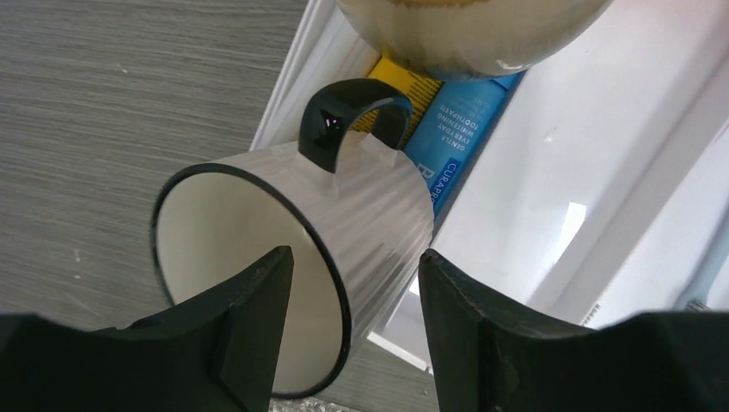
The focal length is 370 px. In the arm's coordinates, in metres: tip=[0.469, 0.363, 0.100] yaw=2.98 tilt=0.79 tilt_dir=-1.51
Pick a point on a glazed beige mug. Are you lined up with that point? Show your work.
Glazed beige mug: at (325, 195)
Where the gripper would land if lowered vertically: (383, 227)
Offset right in the picture ≈ 0.000 m
Offset up in the picture ≈ 0.026 m
Picture right, in the arm's axes = (cos(yaw), sin(yaw)) = (cos(2.98), sin(2.98)) = (-0.987, 0.161)
Picture up, in the arm's axes = (-sin(yaw), cos(yaw)) = (-0.161, -0.987)
Move = offset right × picture right + offset up × picture up = 0.000 × (-0.987, 0.161) + 0.026 × (-0.161, -0.987) = (-0.004, -0.026) m
Goal = tip + move = (0.469, 0.363) + (-0.004, -0.026) = (0.465, 0.337) m
Length of the move = √((-0.004)² + (-0.026)²) = 0.026 m
Lined up (within 0.02 m)? 0.026 ≥ 0.02, so no
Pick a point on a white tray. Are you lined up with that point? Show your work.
White tray: at (615, 116)
Where the gripper would land if lowered vertically: (383, 227)
Offset right in the picture ≈ 0.120 m
Offset up in the picture ≈ 0.061 m
Picture right, in the arm's axes = (cos(yaw), sin(yaw)) = (cos(2.98), sin(2.98)) = (-0.987, 0.161)
Picture up, in the arm's axes = (-sin(yaw), cos(yaw)) = (-0.161, -0.987)
Move = offset right × picture right + offset up × picture up = 0.120 × (-0.987, 0.161) + 0.061 × (-0.161, -0.987) = (-0.128, -0.041) m
Goal = tip + move = (0.469, 0.363) + (-0.128, -0.041) = (0.341, 0.322) m
Length of the move = √((-0.128)² + (-0.041)²) = 0.134 m
Lined up (within 0.02 m)? 0.134 ≥ 0.02, so no
